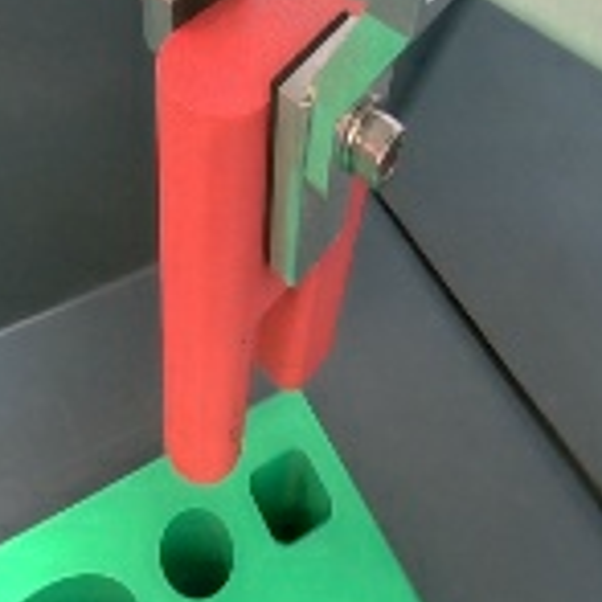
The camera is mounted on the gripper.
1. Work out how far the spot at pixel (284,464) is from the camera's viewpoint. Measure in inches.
~10.2 inches
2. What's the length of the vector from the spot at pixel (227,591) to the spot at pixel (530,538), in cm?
~16.1 centimetres
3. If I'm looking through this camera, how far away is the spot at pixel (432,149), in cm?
~40.0 centimetres
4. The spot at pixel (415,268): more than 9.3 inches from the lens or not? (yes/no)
yes
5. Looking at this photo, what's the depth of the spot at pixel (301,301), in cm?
~17.1 centimetres
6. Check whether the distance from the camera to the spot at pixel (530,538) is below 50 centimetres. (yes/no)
yes
